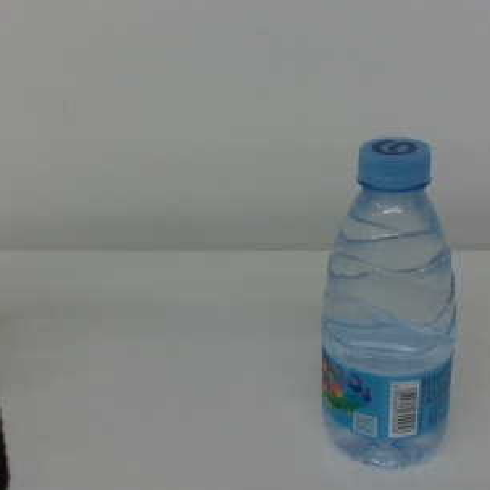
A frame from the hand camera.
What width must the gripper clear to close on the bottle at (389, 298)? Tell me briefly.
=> 6.0 centimetres, roughly.
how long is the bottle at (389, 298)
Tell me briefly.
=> About 16.3 centimetres.
